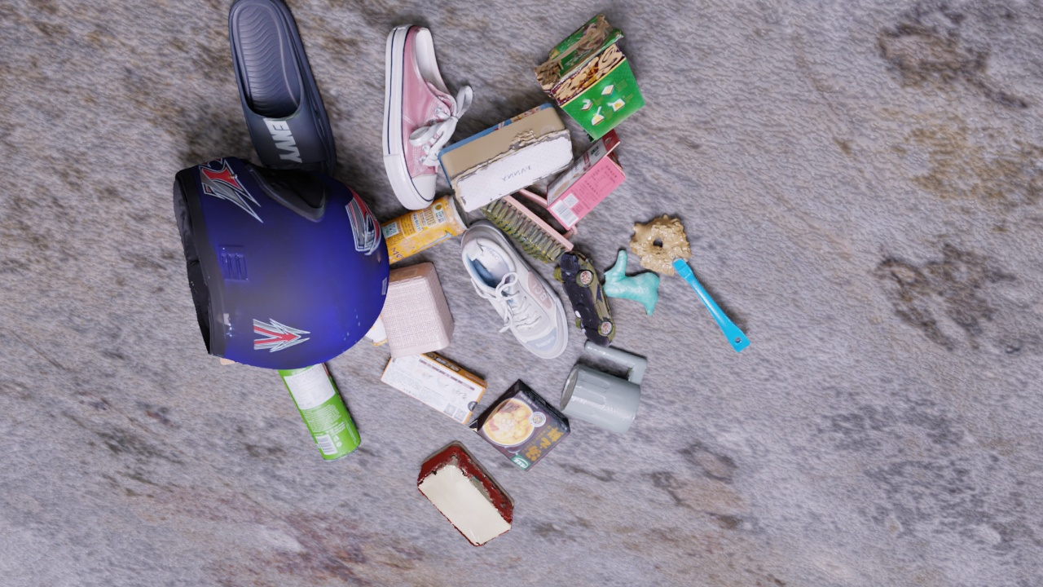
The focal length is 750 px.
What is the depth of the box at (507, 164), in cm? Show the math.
Edge pixels: (450, 184), (569, 131)
Physical span ≈ 17.2 cm
Span in pixels = sqrt((569 - 450)^2 + (184 - 131)^2) = 130 px
Distance from the camera = focal length * physical span / span in pixels = 750 * 17.2 / 130 = 99.2 cm
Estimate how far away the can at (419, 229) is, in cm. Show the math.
Edge pixels: (386, 244), (459, 212)
Physical span ≈ 11.4 cm
Span in pixels = sqrt((459 - 386)^2 + (244 - 212)^2) = 80 px
Distance from the camera = focal length * physical span / span in pixels = 750 * 11.4 / 80 = 106.9 cm
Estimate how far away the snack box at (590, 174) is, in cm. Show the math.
Edge pixels: (547, 208), (619, 140)
Physical span ≈ 13.3 cm
Span in pixels = sqrt((619 - 547)^2 + (208 - 140)^2) = 99 px
Distance from the camera = focal length * physical span / span in pixels = 750 * 13.3 / 99 = 100.8 cm
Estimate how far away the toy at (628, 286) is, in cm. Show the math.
Edge pixels: (603, 273), (658, 297)
Physical span ≈ 8.8 cm
Span in pixels = sqrt((658 - 603)^2 + (297 - 273)^2) = 60 px
Distance from the camera = focal length * physical span / span in pixels = 750 * 8.8 / 60 = 110.0 cm
